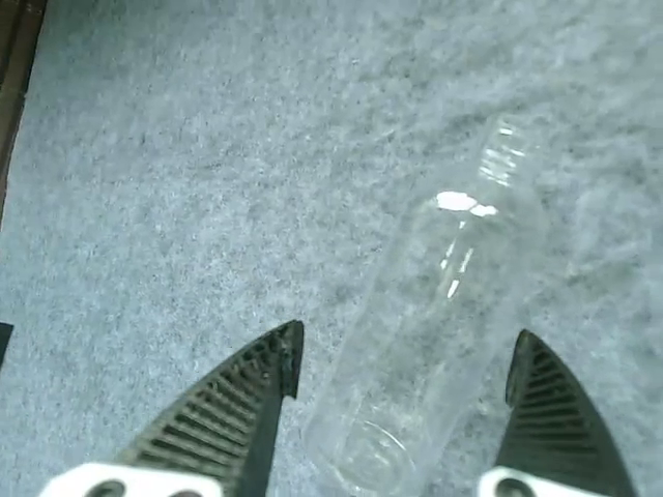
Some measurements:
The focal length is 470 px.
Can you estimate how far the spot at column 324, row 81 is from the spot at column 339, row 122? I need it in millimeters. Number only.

24

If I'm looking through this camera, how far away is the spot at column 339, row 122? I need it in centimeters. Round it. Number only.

20

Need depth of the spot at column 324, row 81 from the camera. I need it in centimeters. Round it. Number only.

21

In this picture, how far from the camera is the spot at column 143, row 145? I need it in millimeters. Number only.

303

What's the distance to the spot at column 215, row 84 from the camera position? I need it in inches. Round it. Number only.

10

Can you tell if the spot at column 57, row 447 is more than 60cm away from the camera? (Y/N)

N.

